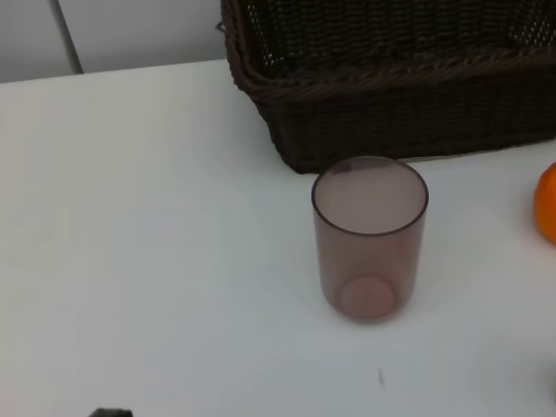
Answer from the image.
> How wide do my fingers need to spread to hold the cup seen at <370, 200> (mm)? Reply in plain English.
Edge to edge, the cup seen at <370, 200> spans 64 millimeters.
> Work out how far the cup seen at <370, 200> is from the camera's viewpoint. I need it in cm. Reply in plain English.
The cup seen at <370, 200> is at a depth of 42.8 centimeters.
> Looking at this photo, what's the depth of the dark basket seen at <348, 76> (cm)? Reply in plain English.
Measured from the camera, the dark basket seen at <348, 76> is 46.7 centimeters away.
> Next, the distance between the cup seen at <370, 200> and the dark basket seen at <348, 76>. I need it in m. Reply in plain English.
The distance separating the cup seen at <370, 200> and the dark basket seen at <348, 76> is roughly 0.098 meters.
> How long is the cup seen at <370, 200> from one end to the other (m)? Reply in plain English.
Taking its longest dimension, the cup seen at <370, 200> measures about 0.109 meters.
